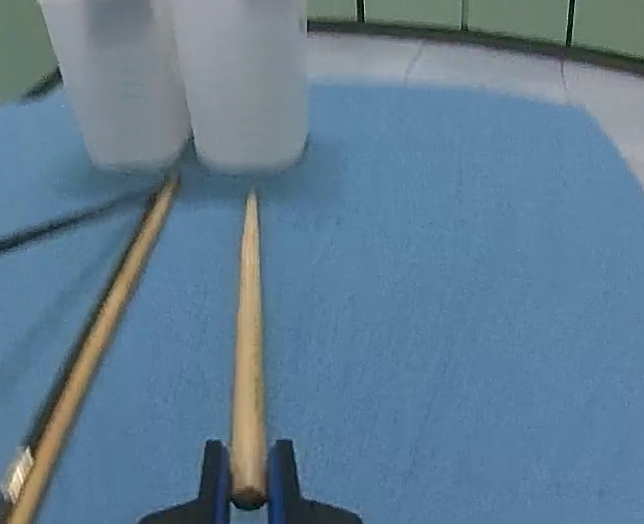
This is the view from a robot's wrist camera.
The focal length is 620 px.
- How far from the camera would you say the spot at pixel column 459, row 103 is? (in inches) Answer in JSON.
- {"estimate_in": 16.9}
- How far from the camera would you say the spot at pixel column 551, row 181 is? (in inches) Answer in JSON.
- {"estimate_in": 13.7}
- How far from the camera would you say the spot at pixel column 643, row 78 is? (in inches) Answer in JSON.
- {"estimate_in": 72.0}
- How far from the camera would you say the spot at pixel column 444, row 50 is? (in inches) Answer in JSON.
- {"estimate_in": 77.5}
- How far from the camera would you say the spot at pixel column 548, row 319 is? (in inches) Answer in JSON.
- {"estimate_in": 10.2}
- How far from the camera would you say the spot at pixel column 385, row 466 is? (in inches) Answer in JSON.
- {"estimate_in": 8.0}
